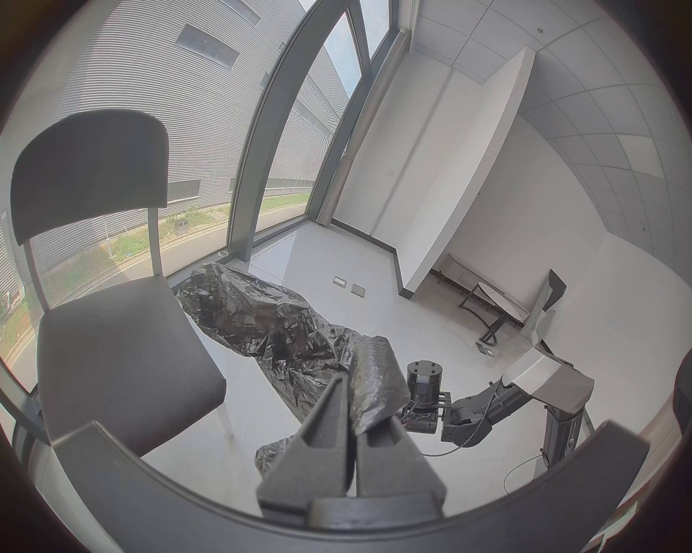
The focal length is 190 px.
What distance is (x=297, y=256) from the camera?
5.228 feet

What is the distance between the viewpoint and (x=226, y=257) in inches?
42.85

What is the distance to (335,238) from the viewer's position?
7.655ft

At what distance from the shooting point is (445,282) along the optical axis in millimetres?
2726

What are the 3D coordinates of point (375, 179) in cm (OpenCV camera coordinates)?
(41.0, -138.5, 241.5)

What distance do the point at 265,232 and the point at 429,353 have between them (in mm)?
1680

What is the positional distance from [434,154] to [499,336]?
8.626 ft

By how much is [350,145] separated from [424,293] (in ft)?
6.650

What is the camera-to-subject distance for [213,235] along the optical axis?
39.43 inches

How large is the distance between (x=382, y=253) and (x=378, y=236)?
1.094 ft

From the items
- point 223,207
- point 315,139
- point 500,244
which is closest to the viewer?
point 223,207

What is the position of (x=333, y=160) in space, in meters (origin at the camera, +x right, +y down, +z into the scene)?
(-0.155, -1.488, 2.121)

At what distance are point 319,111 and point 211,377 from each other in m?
1.992

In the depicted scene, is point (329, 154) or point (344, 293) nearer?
point (344, 293)

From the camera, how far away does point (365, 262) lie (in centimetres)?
211.4

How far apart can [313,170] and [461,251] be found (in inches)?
91.71

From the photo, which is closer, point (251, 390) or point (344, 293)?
point (251, 390)

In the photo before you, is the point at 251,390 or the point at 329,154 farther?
the point at 329,154

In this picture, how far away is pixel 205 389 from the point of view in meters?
0.227

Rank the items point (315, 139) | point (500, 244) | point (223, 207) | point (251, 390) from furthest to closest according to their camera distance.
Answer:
1. point (500, 244)
2. point (315, 139)
3. point (223, 207)
4. point (251, 390)

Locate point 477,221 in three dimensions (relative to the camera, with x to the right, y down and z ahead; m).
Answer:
(1.878, -0.805, 2.251)

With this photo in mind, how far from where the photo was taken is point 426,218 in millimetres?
2006

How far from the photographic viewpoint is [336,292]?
140.8 cm
